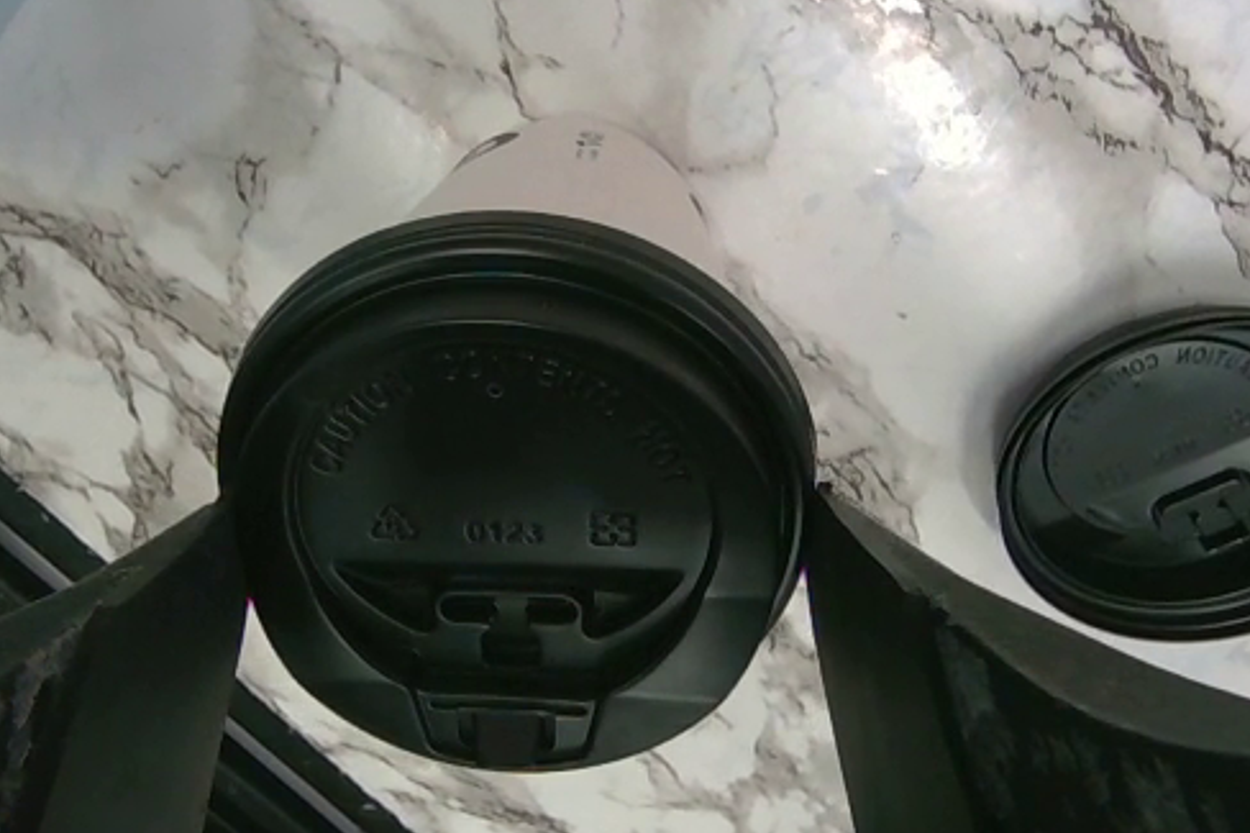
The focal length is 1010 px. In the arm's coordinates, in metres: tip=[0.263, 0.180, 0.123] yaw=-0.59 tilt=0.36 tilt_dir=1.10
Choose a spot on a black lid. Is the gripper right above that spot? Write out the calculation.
Black lid: at (1192, 472)
Where the gripper would land: (529, 520)
Error right in the picture ≈ 0.160 m
Error up in the picture ≈ -0.056 m, ignoring height (the point only appears above the landing spot because of the viewpoint)
Picture right, in the arm's axes = (cos(yaw), sin(yaw)) = (cos(-0.59), sin(-0.59)) = (0.831, -0.556)
Picture up, in the arm's axes = (-sin(yaw), cos(yaw)) = (0.556, 0.831)
Move = error right × picture right + error up × picture up = 0.160 × (0.831, -0.556) + (-0.056) × (0.556, 0.831) = (0.102, -0.135) m
New position = tip + move = (0.263, 0.180) + (0.102, -0.135) = (0.365, 0.045) m
Length of the move = √(0.102² + (-0.135)²) = 0.169 m
Lined up (within 0.02 m)? 0.169 ≥ 0.02, so no
